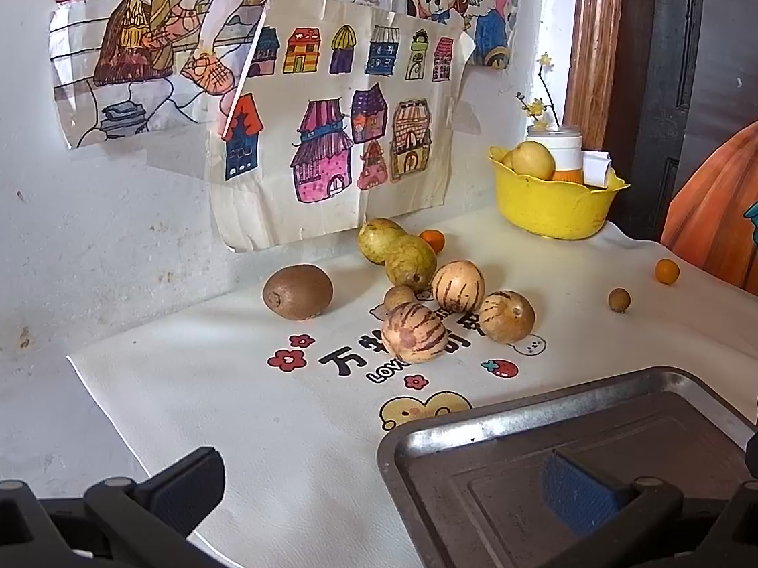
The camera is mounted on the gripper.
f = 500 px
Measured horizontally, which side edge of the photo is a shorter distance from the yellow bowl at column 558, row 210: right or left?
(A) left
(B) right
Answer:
B
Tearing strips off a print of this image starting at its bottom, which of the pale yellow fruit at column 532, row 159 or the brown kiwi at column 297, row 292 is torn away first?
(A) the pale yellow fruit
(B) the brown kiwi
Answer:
B
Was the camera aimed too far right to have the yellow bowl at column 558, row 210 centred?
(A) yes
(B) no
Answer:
B
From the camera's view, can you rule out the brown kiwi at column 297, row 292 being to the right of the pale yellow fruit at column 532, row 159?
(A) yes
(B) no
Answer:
A
